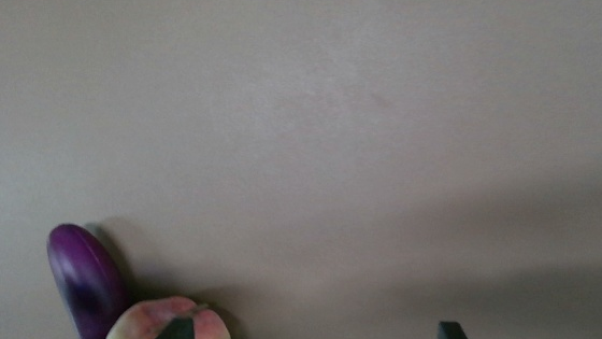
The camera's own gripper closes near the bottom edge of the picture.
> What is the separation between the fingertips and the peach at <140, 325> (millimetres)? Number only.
166
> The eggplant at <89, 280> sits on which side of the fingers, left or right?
left
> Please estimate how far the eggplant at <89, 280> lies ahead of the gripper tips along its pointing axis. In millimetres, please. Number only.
141
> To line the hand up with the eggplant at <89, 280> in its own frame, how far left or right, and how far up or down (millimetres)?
left: 178 / down: 31
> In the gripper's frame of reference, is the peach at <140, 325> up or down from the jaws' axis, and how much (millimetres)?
down: 47
